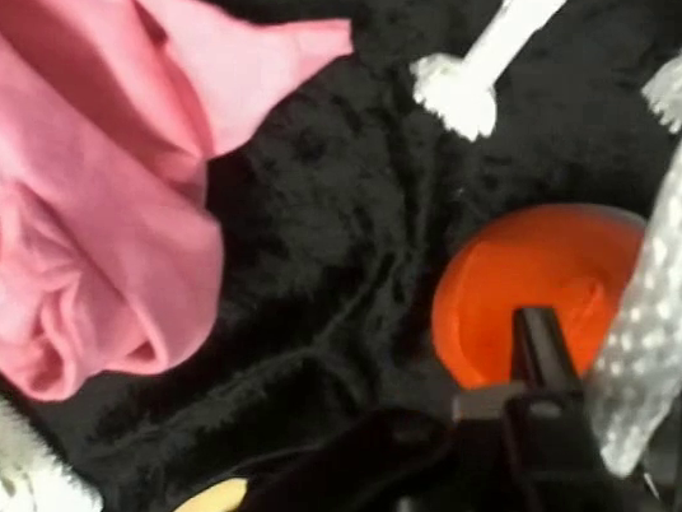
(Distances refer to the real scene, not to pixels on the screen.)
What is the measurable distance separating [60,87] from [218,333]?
130 mm

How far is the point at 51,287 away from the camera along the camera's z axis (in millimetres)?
260

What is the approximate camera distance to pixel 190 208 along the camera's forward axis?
0.995 ft

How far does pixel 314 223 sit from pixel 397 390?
8.8 centimetres

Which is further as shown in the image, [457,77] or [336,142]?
[336,142]

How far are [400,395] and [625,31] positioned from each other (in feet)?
0.61

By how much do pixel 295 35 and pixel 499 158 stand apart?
75 mm

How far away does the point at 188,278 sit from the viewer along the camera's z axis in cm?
30.2

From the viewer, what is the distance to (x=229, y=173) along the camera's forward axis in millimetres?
333

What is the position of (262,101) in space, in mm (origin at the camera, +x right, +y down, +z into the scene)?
(-24, -48, 291)

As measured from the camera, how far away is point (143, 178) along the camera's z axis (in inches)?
11.50

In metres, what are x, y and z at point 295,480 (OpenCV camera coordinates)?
(-0.005, 0.026, 0.111)

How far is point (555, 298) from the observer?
0.25 m

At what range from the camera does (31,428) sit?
488mm

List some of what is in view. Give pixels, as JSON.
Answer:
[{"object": "red-orange ball", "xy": [496, 294]}]

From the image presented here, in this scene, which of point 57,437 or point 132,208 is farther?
point 57,437

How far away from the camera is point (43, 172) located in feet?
0.88
